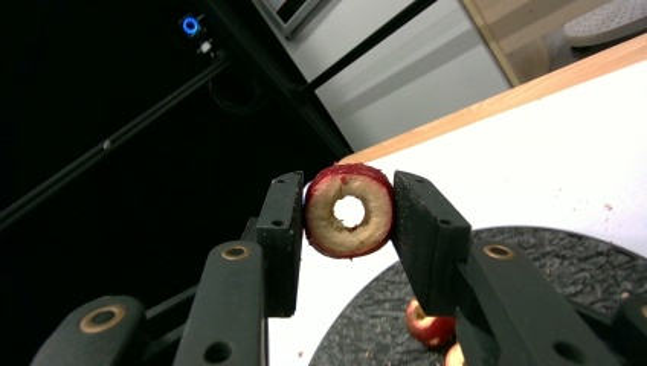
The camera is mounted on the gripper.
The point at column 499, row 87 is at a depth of 1444 millimeters.
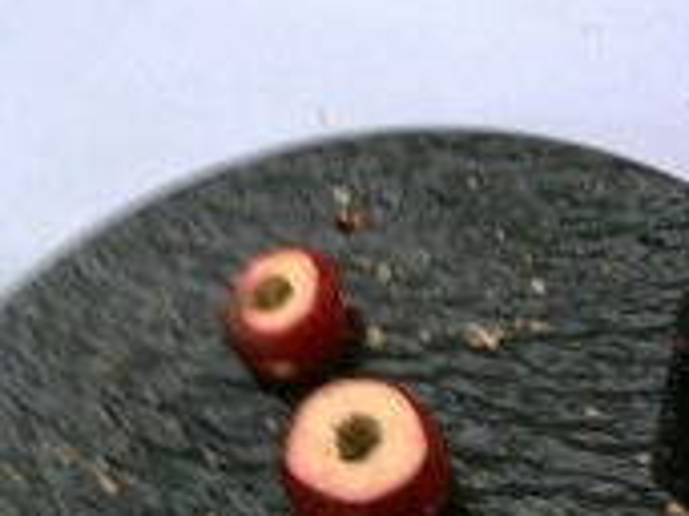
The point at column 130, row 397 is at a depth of 206 millimeters.
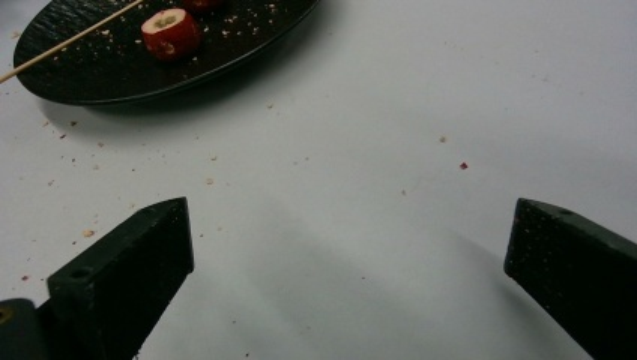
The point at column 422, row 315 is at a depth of 100 millimeters.
